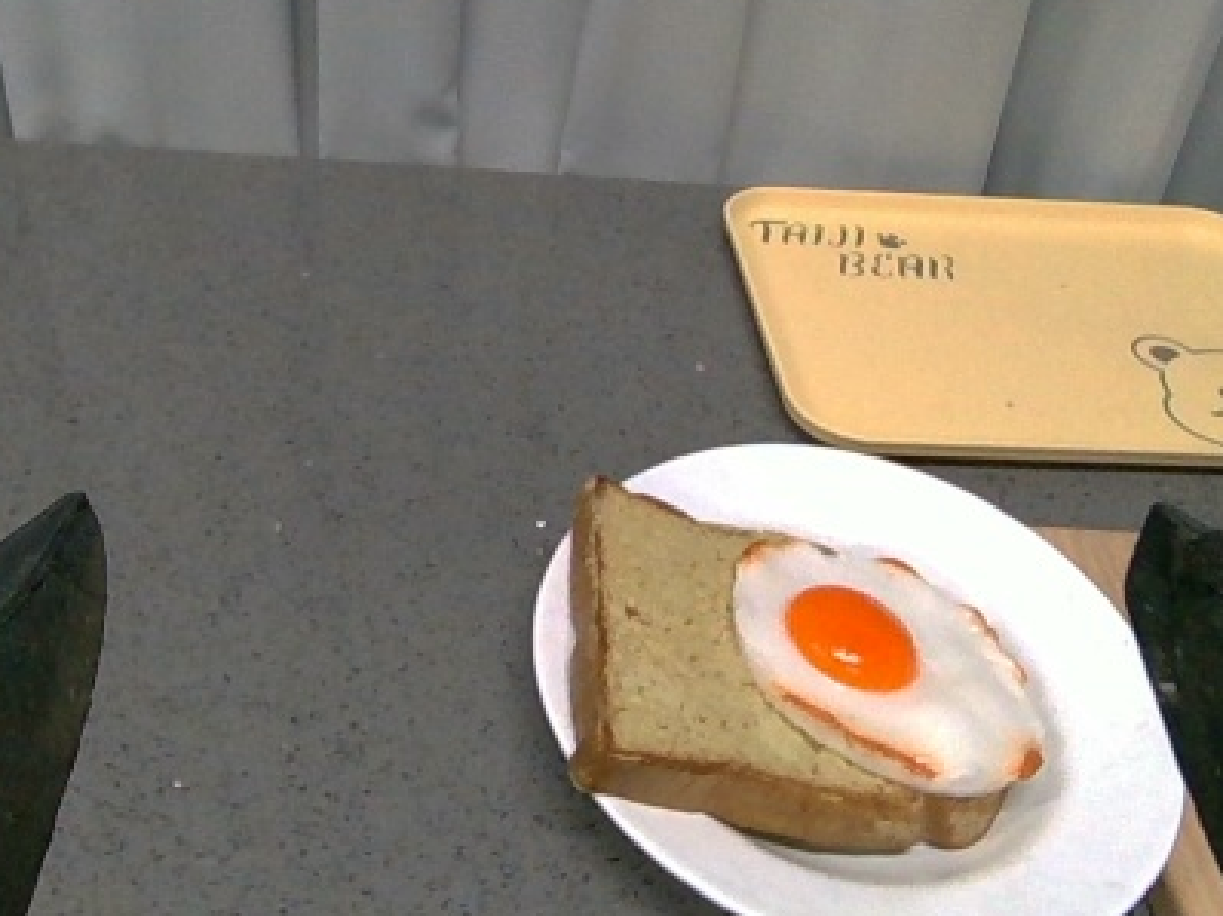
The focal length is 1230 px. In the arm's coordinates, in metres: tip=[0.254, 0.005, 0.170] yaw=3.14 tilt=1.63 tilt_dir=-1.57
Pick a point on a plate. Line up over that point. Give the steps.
Plate: pixel (859, 911)
Where the gripper would land: below the image
Gap right in the image ≈ 0.097 m
Gap up in the image ≈ 0.140 m
Image right, in the arm's axes = (cos(yaw), sin(yaw)) = (cos(3.14), sin(3.14)) = (-1.000, 0.002)
Image up, in the arm's axes = (-sin(yaw), cos(yaw)) = (-0.002, -1.000)
Move = gap right × image right + gap up × image up = 0.097 × (-1.000, 0.002) + 0.140 × (-0.002, -1.000) = (-0.097, -0.140) m
Goal = tip + move = (0.254, 0.005) + (-0.097, -0.140) = (0.157, -0.135) m
Distance to move = √((-0.097)² + (-0.140)²) = 0.170 m
Lined up before moving (within 0.02 m)? 0.170 ≥ 0.02, so no
